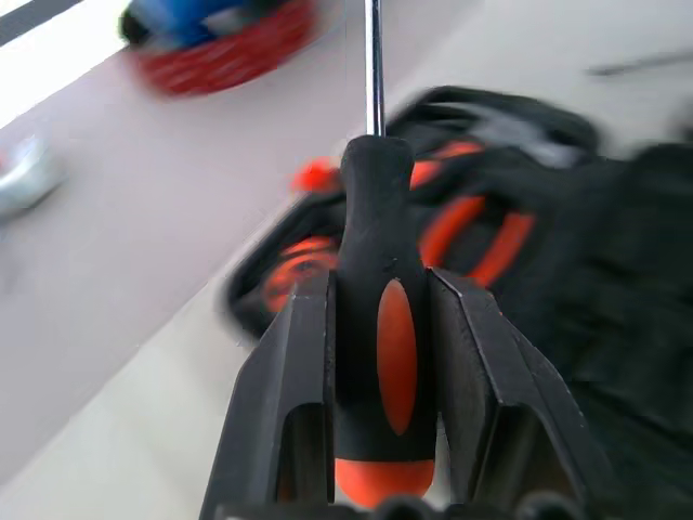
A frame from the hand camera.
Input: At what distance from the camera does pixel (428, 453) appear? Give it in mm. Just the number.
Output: 82
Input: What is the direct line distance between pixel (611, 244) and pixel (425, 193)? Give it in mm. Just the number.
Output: 104
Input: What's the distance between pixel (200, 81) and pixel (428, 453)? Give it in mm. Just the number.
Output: 426
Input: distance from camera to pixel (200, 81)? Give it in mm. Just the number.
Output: 416
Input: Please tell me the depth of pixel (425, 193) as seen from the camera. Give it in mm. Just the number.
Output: 261
